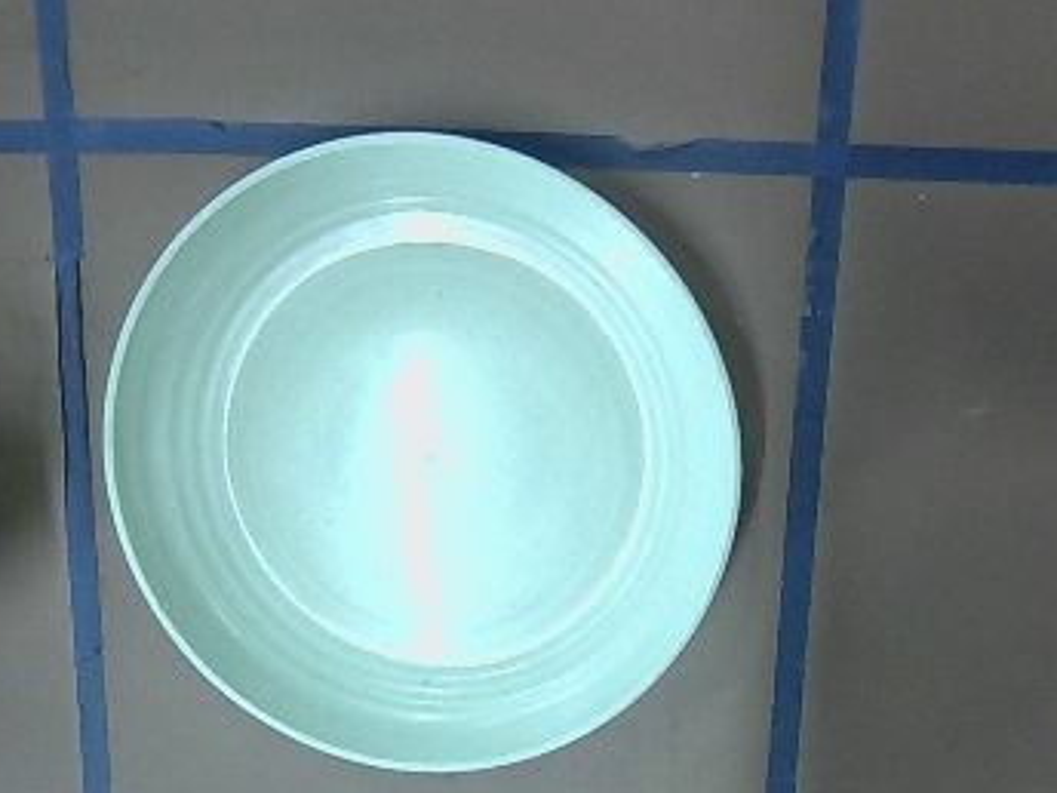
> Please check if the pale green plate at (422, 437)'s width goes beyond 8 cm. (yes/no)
yes
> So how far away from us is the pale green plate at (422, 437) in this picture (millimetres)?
456 mm
